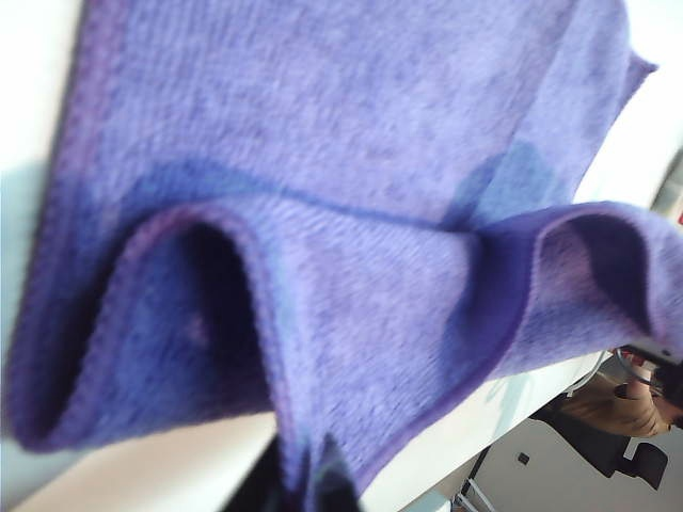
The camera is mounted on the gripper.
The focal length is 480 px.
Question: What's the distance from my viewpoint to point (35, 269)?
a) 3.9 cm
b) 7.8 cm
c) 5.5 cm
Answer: b)

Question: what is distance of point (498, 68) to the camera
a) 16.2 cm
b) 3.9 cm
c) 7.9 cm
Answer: a)

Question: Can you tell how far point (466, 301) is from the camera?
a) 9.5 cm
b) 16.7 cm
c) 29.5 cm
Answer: b)

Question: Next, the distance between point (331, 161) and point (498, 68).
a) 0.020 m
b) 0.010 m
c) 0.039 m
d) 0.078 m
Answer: d)

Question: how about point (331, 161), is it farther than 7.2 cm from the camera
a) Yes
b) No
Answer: a)

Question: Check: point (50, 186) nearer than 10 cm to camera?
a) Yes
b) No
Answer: a)

